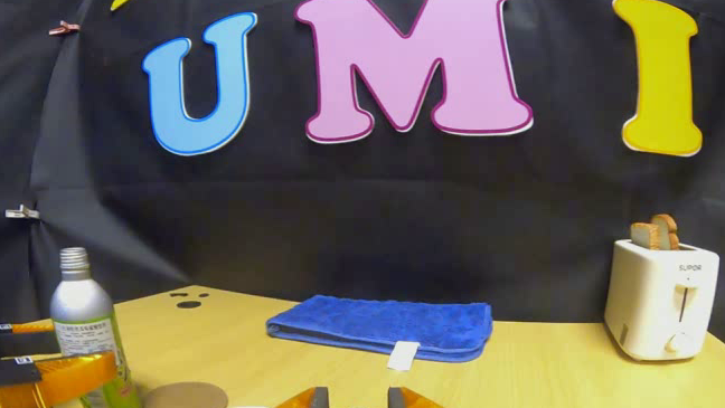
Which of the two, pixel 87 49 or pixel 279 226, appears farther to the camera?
pixel 87 49

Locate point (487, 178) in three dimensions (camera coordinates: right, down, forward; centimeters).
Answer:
(20.1, -5.0, 55.7)

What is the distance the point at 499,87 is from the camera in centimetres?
50.8

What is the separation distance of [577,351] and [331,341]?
38.5 cm

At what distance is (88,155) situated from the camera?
89.0 centimetres

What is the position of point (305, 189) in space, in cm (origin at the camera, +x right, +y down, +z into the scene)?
(-10.8, -3.2, 68.3)

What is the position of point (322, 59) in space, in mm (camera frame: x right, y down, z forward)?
(-71, -303, 613)

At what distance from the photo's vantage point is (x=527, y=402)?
1.006 feet

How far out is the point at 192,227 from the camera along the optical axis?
2.653ft

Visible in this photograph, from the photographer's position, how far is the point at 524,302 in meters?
0.574

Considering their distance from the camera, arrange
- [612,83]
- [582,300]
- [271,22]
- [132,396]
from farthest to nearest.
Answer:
1. [271,22]
2. [582,300]
3. [612,83]
4. [132,396]

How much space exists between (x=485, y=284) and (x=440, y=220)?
0.153 metres

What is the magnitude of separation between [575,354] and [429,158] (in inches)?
16.53

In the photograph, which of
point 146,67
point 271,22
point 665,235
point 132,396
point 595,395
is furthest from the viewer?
point 146,67

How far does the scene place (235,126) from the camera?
70.2 cm

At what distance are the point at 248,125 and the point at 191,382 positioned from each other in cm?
55.1

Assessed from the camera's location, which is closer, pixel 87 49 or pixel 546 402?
pixel 546 402

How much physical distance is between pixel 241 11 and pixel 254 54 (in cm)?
14.0

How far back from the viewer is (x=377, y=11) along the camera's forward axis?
0.555 meters

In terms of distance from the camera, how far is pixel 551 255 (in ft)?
1.776

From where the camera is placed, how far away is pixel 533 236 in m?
0.548

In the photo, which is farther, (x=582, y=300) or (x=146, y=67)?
(x=146, y=67)

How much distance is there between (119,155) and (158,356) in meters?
0.710
